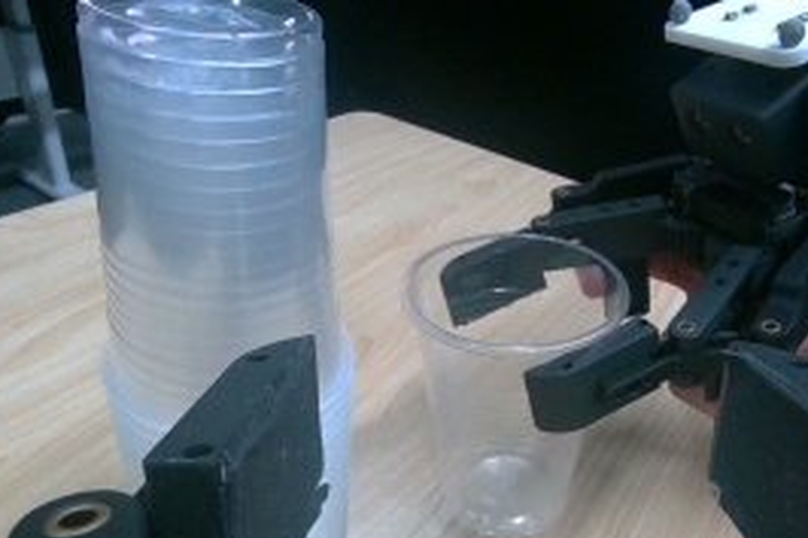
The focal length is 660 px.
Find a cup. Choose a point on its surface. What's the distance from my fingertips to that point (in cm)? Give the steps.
Where the fingertips would meet: pixel (514, 409), depth ≈ 11.4 cm
Cup: pixel (514, 296), depth ≈ 24.0 cm
Ahead = object depth − fingertip depth = 24.0 − 11.4 = 12.6 cm
Right of the fingertips ≈ 1.1 cm
Down from the fingertips ≈ -3.3 cm
Straight-line distance = √(ahead² + right² + down²) = √(12.6² + 1.1² + (-3.3)²) = 13.1 cm
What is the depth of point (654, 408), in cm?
35.1
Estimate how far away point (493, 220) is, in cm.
51.0
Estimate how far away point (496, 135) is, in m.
1.14
